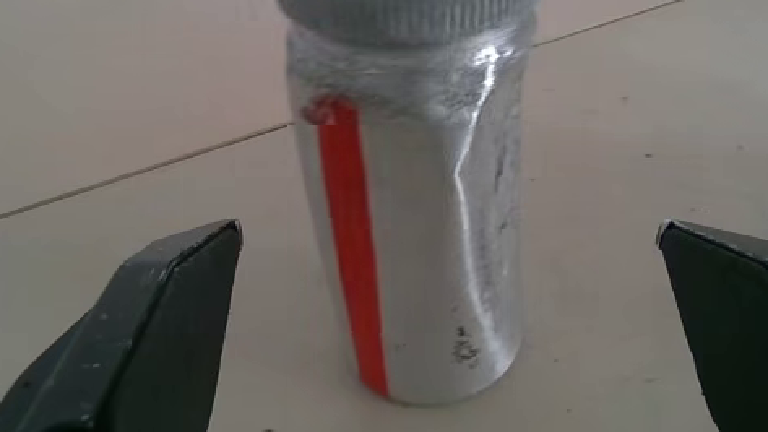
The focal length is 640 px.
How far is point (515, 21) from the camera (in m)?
0.117
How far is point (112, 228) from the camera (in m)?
0.229
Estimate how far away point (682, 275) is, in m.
0.095
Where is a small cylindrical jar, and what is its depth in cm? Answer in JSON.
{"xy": [408, 0], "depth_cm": 10.9}
